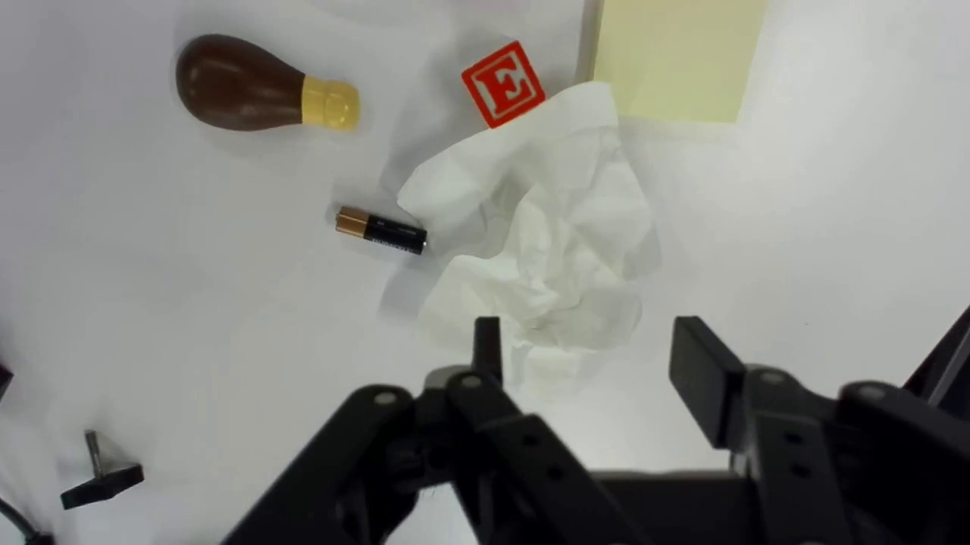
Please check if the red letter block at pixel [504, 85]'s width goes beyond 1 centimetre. yes
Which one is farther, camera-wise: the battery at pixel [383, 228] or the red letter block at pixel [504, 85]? the battery
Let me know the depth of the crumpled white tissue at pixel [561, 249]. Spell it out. thirty-one centimetres
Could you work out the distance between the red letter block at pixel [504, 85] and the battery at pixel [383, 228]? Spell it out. ten centimetres
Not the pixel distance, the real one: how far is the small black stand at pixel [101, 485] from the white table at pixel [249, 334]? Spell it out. thirteen centimetres
